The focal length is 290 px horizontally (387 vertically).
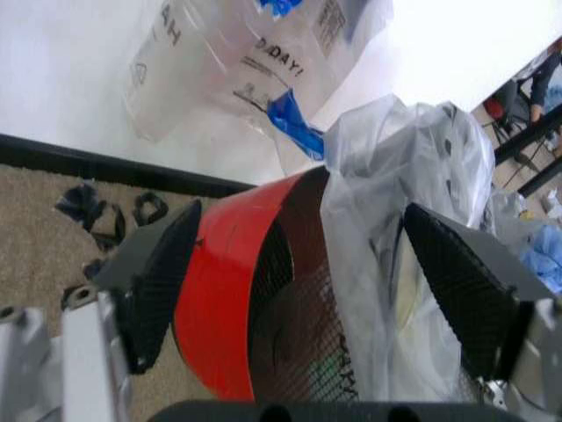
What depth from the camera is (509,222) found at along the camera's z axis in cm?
102.1

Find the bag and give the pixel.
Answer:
[395, 194]

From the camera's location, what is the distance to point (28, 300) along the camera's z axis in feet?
1.273
